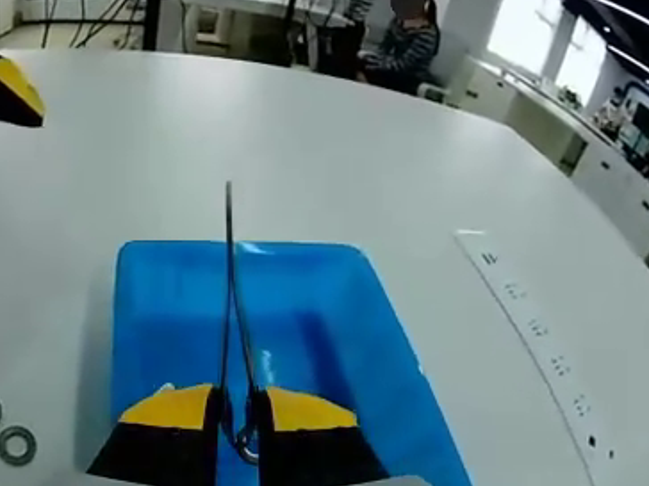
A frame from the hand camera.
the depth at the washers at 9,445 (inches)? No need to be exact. It's about 4 in away.
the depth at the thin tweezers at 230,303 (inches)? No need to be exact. It's about 7 in away.
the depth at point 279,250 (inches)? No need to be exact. It's about 7 in away.
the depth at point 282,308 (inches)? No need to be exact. It's about 8 in away.
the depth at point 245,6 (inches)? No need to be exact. It's about 68 in away.
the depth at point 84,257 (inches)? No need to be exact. It's about 8 in away.
